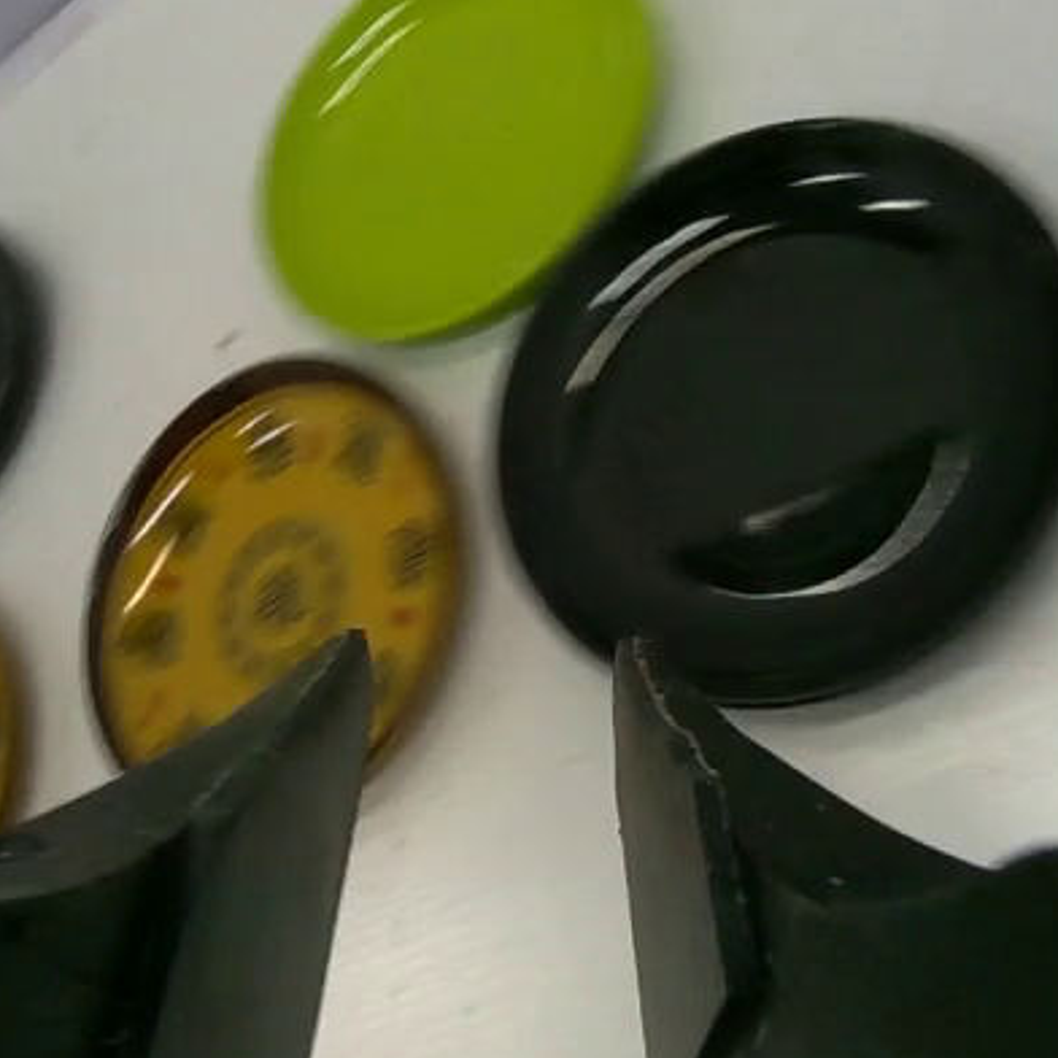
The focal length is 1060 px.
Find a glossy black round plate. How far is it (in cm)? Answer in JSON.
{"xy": [794, 395], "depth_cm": 26.2}
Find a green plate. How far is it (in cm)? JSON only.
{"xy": [465, 120], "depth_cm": 34.5}
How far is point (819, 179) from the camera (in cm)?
26.8
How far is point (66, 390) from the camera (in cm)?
43.3
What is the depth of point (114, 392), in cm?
41.6
